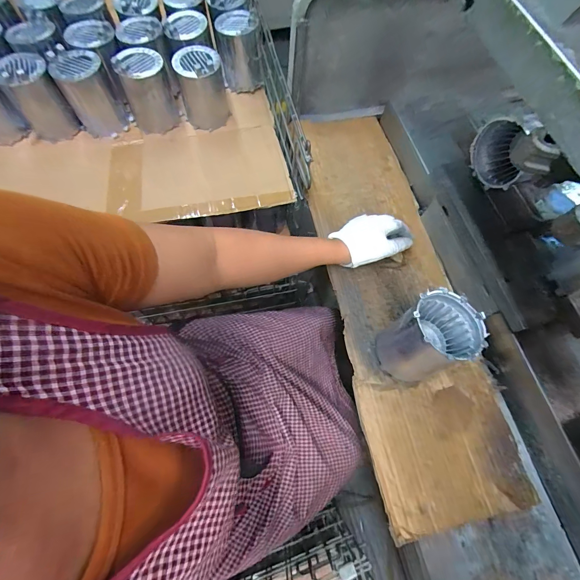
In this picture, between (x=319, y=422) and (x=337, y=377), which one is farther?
(x=337, y=377)

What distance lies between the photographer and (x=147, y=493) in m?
0.234

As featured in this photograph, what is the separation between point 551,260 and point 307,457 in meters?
0.490

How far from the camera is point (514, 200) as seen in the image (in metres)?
0.437

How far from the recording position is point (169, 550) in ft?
0.742

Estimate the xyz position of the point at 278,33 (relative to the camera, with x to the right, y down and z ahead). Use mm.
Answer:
(-70, -1545, 1836)

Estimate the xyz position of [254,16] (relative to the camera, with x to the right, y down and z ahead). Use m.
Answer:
(-0.071, -0.553, 0.615)

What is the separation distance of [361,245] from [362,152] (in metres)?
0.255

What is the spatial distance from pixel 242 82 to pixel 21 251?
678 millimetres

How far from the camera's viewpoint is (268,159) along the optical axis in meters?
0.662

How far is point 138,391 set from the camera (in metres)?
0.253

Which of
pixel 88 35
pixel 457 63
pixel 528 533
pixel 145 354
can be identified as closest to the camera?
pixel 145 354

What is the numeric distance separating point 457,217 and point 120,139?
26.00 inches

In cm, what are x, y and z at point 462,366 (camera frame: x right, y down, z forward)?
(27.2, 12.1, 48.0)

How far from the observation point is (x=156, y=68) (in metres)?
0.557

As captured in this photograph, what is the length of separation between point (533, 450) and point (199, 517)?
48.4 centimetres

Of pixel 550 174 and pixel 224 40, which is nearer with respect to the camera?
pixel 550 174

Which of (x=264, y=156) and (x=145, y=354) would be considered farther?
(x=264, y=156)

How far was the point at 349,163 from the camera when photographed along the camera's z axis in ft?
2.031

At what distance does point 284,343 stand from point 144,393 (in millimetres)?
408

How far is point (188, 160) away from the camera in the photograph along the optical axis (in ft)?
2.150

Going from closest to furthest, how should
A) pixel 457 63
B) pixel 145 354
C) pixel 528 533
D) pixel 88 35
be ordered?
pixel 145 354
pixel 528 533
pixel 88 35
pixel 457 63

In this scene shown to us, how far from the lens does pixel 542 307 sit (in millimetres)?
429
